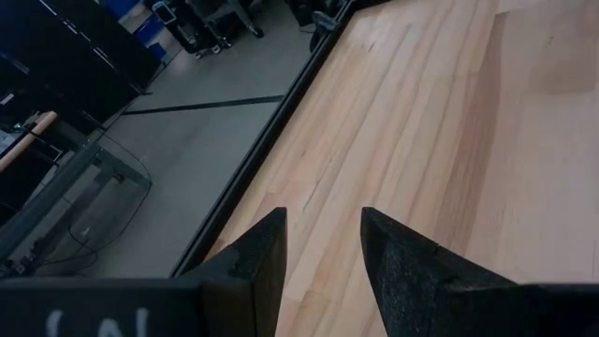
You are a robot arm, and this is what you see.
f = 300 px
> Does the surface at column 294, row 36 appear closer to the camera than the surface at column 343, row 319 in this picture?
no
> distance from the surface at column 134, row 145 to the surface at column 294, row 36 (m)?
2.18
> Work out how far the surface at column 103, row 138 is from the surface at column 506, row 104. Answer in m.
5.06
> Distance from the surface at column 343, row 319 to the surface at column 40, row 250 (m)?
2.93
> depth check: the surface at column 385, row 277 beyond the surface at column 40, row 250?
no
> Depth to the surface at column 134, row 145, please. Answer in m.
3.48
